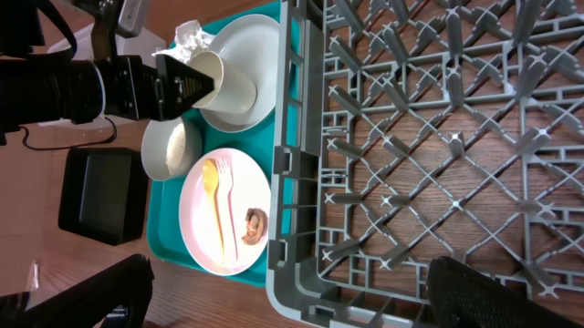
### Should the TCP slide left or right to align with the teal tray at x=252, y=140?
left

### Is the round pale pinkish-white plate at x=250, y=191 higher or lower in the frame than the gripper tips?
higher

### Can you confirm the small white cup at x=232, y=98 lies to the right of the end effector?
no

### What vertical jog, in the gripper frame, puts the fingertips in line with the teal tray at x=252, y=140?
8.5cm down

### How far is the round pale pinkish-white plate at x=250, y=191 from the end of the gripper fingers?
34.4cm

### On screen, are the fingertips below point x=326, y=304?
no

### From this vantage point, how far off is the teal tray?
45.0cm

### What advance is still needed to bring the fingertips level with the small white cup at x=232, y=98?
33.1cm

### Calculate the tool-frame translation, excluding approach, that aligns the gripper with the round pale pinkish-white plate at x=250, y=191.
5.9cm to the left, 14.8cm down

